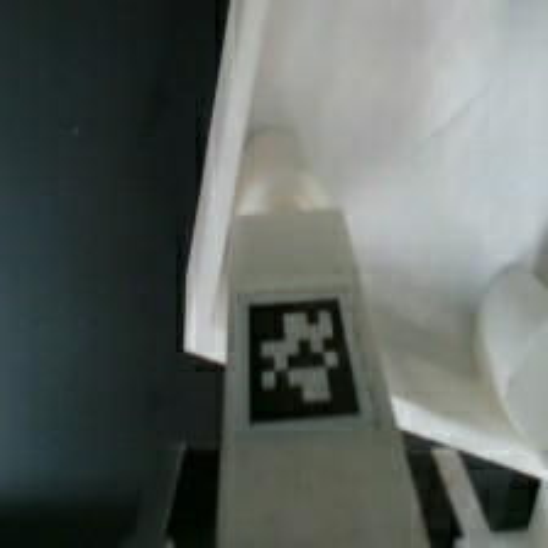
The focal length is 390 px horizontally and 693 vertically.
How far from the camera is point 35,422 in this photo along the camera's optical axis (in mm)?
147

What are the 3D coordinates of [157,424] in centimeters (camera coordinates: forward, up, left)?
(15.7, -3.5, 4.9)

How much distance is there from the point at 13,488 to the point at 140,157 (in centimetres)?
9.3

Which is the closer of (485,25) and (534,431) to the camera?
(485,25)

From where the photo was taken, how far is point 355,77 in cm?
14.4

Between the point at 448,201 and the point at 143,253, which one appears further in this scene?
the point at 448,201

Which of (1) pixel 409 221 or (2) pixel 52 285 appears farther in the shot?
(1) pixel 409 221

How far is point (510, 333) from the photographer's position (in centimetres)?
18.1

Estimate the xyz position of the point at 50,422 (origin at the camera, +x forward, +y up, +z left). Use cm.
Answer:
(14.9, -3.3, 8.7)

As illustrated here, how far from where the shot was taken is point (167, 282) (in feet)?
0.475

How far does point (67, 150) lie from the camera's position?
5.02 inches

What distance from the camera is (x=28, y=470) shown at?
15.2 cm

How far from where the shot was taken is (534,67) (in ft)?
0.515

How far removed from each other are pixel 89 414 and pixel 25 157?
5.8 cm

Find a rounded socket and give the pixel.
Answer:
(270, 172)

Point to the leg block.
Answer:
[299, 343]

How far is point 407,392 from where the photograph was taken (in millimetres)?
179

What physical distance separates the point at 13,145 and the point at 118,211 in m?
0.033
